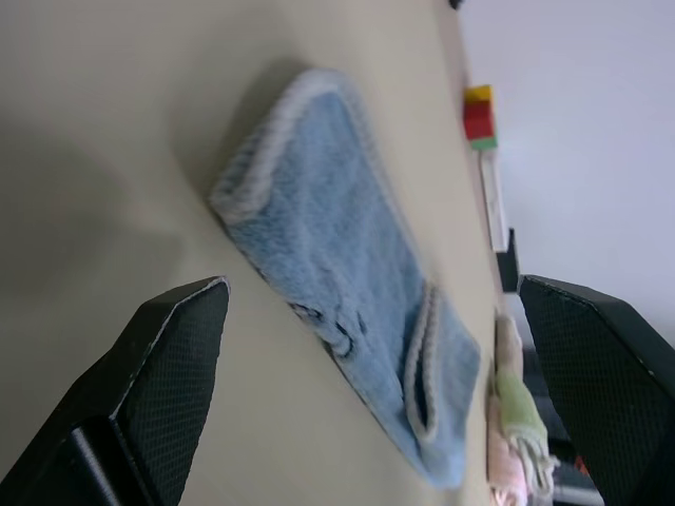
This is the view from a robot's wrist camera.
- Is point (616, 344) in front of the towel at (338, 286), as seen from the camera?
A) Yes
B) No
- A
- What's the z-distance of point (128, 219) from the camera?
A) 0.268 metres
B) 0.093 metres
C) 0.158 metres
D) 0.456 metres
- B
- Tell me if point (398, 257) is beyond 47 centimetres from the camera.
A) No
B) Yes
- A
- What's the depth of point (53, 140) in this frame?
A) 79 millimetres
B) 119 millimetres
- A
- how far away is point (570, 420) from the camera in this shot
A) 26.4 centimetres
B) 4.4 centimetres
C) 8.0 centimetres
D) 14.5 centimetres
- C
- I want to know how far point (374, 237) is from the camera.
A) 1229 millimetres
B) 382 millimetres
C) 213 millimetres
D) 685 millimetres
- C
